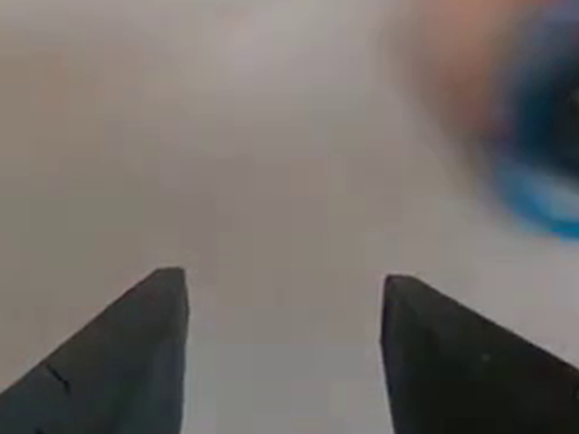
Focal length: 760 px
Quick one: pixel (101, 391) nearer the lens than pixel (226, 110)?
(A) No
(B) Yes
(B)
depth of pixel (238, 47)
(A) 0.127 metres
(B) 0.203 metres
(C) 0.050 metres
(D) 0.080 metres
(A)
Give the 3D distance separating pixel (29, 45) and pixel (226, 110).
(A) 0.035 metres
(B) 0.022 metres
(A)
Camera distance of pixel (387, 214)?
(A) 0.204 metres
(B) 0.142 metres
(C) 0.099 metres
(B)
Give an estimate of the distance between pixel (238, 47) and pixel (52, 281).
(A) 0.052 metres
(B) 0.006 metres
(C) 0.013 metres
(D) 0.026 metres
(A)
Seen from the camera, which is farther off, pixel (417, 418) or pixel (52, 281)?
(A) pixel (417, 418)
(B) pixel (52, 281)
(B)
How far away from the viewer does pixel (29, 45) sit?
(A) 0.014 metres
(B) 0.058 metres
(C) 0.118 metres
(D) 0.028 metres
(C)
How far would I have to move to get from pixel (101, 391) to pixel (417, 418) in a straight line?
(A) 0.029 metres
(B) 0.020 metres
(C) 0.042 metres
(C)
